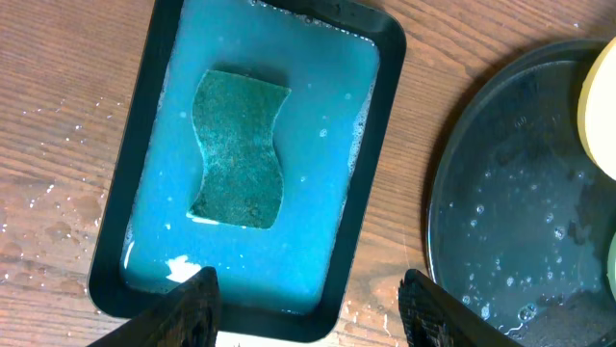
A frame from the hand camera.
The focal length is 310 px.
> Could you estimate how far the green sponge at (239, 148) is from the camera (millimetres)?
Roughly 244 millimetres.
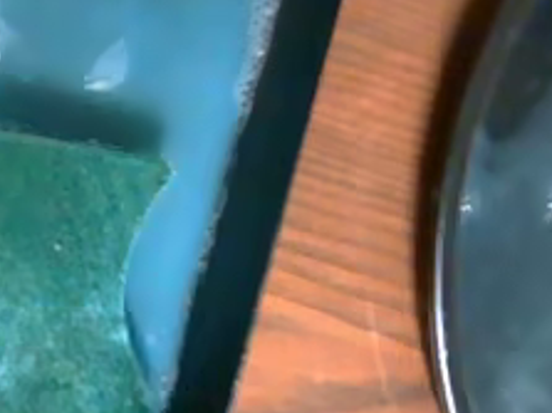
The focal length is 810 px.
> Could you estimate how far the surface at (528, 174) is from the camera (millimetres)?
Roughly 306 millimetres.
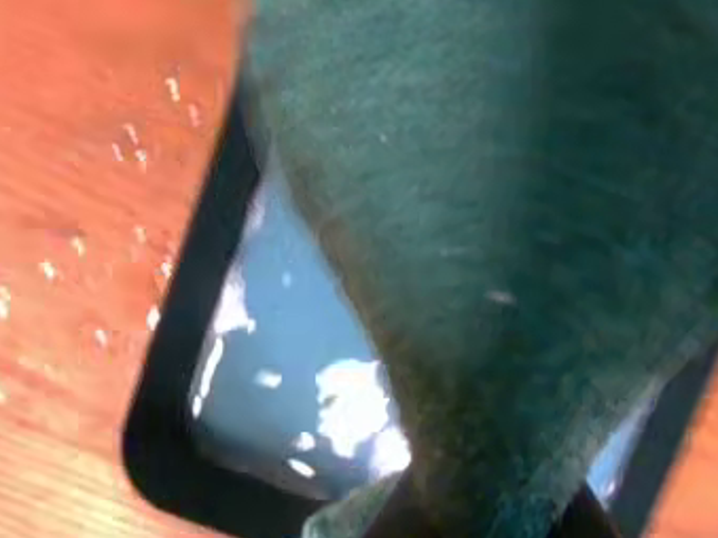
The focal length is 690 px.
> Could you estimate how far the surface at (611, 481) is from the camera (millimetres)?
Roughly 260 millimetres.
